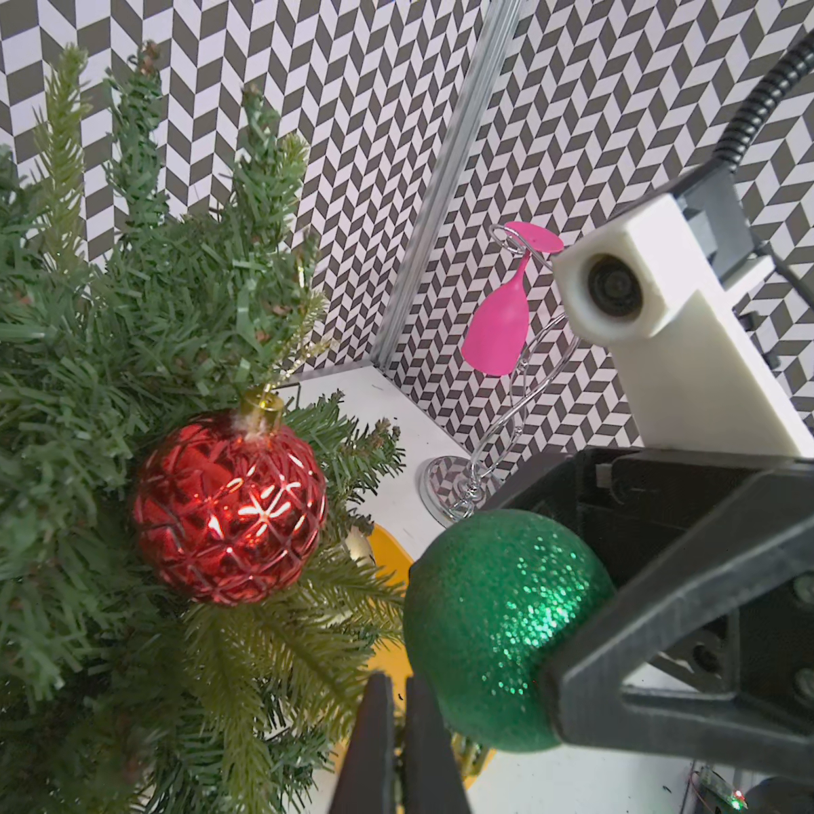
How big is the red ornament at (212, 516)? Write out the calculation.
Physical span ≈ 4.9 cm
Edges: (143, 550), (317, 466)
Apparent span = √((317 − 143)² + (550 − 466)²) = 193 px
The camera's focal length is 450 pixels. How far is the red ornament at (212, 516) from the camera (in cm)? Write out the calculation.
Depth = focal length × physical span / apparent span = 450 × 4.9 / 193 = 11.4 cm
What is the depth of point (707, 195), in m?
0.13
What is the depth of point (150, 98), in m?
0.14
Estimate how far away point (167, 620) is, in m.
0.14
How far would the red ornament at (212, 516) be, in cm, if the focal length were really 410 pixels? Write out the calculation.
Depth = focal length × physical span / apparent span = 410 × 4.9 / 193 = 10.4 cm
